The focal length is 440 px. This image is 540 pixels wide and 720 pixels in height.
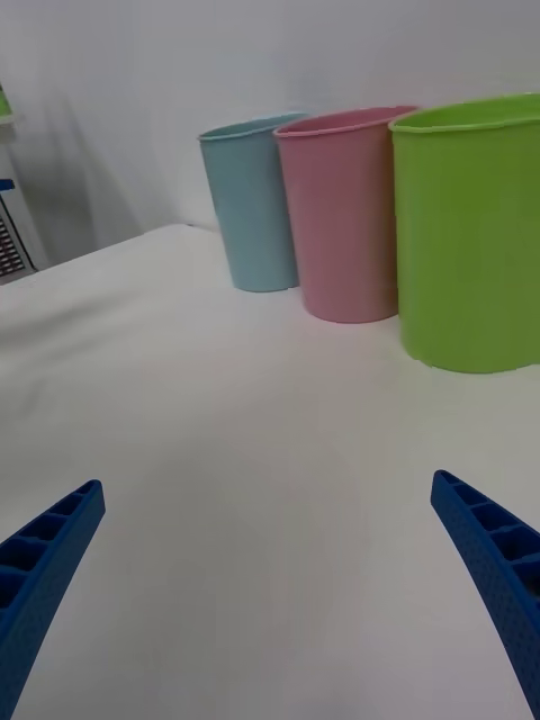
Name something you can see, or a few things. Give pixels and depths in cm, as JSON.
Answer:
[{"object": "pink bin", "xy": [343, 215], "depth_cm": 47.7}, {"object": "lime green bin", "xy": [469, 231], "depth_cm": 36.0}]

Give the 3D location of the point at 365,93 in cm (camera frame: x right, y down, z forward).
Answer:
(13.0, -35.1, 56.9)

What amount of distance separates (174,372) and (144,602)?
277 millimetres

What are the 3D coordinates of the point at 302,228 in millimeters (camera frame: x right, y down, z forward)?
(43, -157, 518)

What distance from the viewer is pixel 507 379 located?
412mm

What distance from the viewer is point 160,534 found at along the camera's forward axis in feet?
1.080

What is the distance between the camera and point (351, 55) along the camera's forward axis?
1.834 feet

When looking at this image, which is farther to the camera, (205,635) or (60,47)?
(60,47)

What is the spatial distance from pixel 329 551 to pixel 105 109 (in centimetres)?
127.1

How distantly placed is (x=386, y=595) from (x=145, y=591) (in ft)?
0.512

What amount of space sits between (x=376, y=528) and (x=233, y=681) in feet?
0.425

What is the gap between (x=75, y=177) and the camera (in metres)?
1.583

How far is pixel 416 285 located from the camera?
42.3 cm

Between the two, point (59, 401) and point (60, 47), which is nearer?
point (59, 401)

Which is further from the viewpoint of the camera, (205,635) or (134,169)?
(134,169)

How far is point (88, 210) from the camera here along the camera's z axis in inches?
64.87

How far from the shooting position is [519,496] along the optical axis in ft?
1.003

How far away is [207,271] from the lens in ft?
2.593
